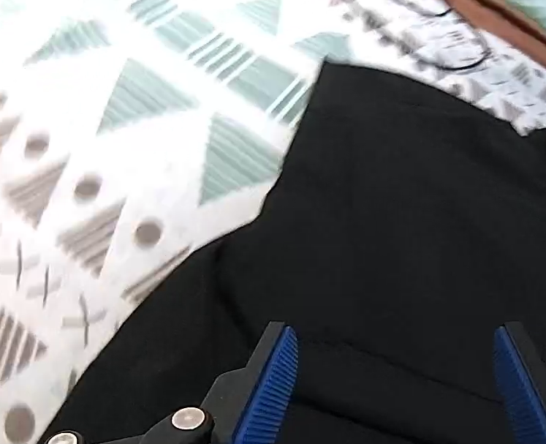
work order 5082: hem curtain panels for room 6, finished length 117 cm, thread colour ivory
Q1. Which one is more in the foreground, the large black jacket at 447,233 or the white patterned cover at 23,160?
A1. white patterned cover

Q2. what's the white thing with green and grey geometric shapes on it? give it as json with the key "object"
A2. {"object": "patterned fabric cover"}

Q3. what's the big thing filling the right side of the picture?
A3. a piece of black cloth

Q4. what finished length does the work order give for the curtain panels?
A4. 117 cm

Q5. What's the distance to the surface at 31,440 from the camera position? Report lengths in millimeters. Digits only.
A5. 158

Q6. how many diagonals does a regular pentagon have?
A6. a regular pentagon has five diagonals.

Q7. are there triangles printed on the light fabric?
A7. yes, there are

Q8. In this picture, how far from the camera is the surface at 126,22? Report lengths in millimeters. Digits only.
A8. 317

